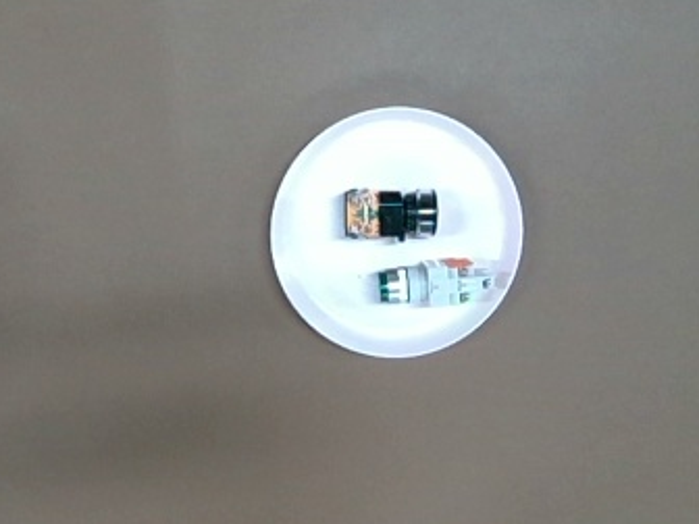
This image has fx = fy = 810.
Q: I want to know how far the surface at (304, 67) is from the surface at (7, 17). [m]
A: It comes to 0.224 m.
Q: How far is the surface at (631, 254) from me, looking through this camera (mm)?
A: Its depth is about 629 mm.
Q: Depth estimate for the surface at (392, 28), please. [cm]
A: I'd say 59.8 cm.
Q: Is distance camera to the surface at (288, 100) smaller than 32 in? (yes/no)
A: yes
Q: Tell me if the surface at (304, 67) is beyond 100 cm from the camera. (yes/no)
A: no
